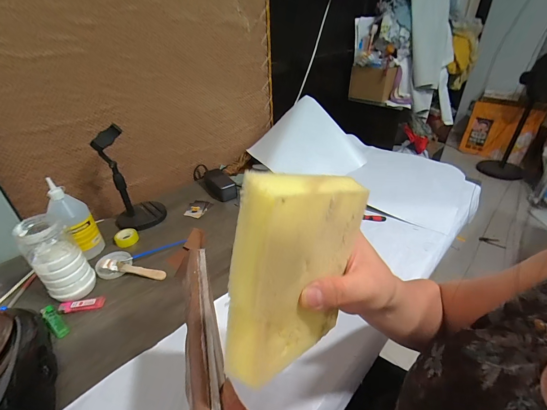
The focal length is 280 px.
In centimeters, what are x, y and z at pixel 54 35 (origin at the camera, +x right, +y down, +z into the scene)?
(-46.1, -35.7, 58.1)

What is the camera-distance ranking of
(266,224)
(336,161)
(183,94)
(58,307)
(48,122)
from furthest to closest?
(336,161), (183,94), (48,122), (58,307), (266,224)

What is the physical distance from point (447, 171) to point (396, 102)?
60.6cm

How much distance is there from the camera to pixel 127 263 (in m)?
0.599

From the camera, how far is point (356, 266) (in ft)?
0.721

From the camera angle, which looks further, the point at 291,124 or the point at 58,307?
the point at 291,124

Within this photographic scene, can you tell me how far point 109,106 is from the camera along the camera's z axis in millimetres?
709

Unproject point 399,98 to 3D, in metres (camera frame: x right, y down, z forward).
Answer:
(0.640, -0.546, 1.408)

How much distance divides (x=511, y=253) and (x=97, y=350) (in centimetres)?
206.9

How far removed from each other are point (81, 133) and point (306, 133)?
64.8 cm

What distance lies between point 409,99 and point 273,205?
1455mm

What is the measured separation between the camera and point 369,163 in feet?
3.082

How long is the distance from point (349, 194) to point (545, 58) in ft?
8.640

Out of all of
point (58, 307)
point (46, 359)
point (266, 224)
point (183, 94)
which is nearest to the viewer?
point (266, 224)

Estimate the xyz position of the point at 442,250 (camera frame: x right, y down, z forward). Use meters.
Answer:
(0.394, 0.107, 0.646)

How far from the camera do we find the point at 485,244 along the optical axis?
1644mm

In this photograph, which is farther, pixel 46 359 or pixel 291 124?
pixel 291 124

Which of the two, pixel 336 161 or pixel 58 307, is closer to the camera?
pixel 58 307

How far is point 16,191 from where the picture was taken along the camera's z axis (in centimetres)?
65.7

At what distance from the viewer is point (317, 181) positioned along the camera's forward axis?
7.07 inches

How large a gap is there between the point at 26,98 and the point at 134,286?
0.476 m

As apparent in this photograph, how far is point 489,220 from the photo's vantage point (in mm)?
1848

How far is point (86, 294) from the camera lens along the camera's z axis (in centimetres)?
55.0
